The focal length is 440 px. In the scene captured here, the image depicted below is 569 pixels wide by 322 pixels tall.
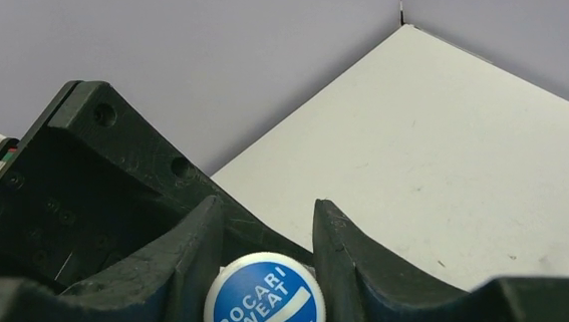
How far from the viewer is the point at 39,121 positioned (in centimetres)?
14.2

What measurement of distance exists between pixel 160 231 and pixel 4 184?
0.059m

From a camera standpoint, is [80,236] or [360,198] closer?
[80,236]

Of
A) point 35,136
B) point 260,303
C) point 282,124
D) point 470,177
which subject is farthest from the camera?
point 282,124

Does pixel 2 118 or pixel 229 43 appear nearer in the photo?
pixel 2 118

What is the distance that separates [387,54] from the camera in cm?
87.7

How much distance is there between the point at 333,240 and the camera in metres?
0.103

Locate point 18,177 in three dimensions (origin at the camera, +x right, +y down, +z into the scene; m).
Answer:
(-0.083, 0.005, 0.133)

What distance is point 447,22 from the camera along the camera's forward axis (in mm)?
818

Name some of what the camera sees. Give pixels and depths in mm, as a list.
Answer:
- blue cap (265, 317): 105 mm

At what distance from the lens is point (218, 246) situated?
13.0 cm

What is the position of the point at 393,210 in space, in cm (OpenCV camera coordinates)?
(17.0, 7.6, 68.2)

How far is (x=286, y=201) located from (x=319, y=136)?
0.462ft

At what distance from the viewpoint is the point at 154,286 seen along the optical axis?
7.4 cm

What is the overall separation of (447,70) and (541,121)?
188 mm

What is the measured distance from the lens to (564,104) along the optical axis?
0.712 m

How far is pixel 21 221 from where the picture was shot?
0.442 ft

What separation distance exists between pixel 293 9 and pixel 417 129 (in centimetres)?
29.6
